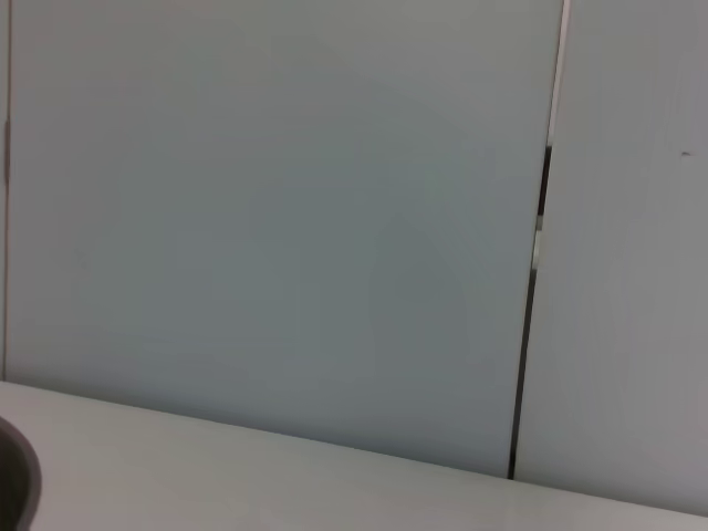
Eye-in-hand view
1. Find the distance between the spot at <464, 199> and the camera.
about 42.7 cm
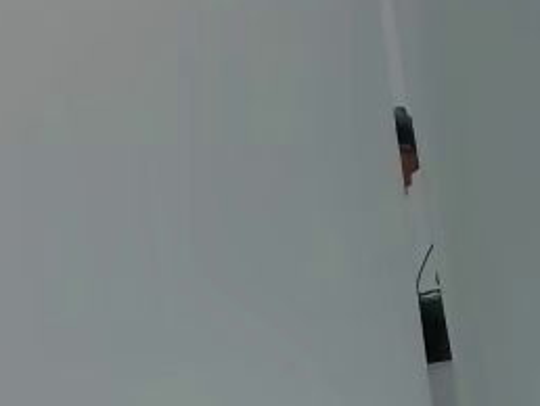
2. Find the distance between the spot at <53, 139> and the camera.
about 90.9 cm
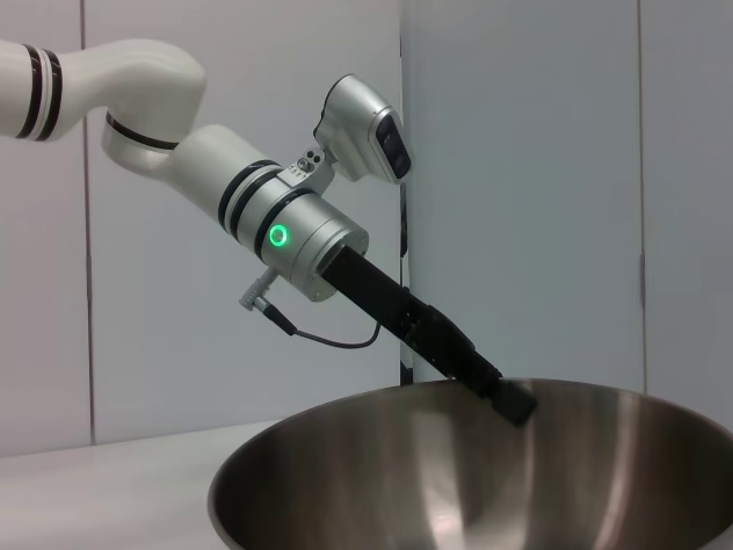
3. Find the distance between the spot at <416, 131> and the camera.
about 97.2 cm
